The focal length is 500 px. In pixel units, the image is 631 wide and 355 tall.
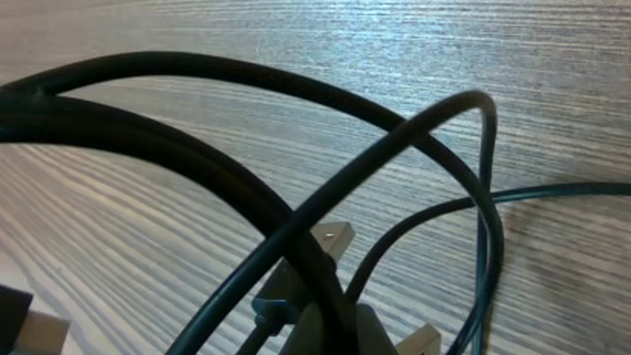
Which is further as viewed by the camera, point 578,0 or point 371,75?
point 371,75

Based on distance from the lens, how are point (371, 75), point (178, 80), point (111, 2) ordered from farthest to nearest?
point (111, 2), point (178, 80), point (371, 75)

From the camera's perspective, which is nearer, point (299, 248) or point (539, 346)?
point (299, 248)

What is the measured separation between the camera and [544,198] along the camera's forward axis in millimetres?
149

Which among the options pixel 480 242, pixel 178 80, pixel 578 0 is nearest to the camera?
pixel 578 0

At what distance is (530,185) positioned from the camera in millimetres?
152

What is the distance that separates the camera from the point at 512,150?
155 millimetres

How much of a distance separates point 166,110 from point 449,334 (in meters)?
0.189

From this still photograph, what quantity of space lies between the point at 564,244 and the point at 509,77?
0.178ft

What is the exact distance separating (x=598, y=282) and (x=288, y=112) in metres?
0.134

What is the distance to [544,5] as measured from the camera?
14.6 centimetres

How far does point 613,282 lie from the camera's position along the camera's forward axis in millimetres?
138

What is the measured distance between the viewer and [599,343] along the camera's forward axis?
142 millimetres

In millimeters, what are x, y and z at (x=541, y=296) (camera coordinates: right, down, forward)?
(70, 36, 151)

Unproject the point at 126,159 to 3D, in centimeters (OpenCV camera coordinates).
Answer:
(-11.4, -1.1, 30.6)

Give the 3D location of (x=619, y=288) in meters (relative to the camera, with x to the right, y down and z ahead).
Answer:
(0.086, 0.031, 0.137)

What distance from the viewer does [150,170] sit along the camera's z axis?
0.949 ft

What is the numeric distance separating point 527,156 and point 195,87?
0.173 m

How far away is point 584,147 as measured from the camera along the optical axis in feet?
0.462

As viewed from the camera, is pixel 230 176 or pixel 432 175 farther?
pixel 432 175

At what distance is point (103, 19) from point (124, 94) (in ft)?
0.187

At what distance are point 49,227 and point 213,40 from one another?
8.82 inches

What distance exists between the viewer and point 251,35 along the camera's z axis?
0.231 meters
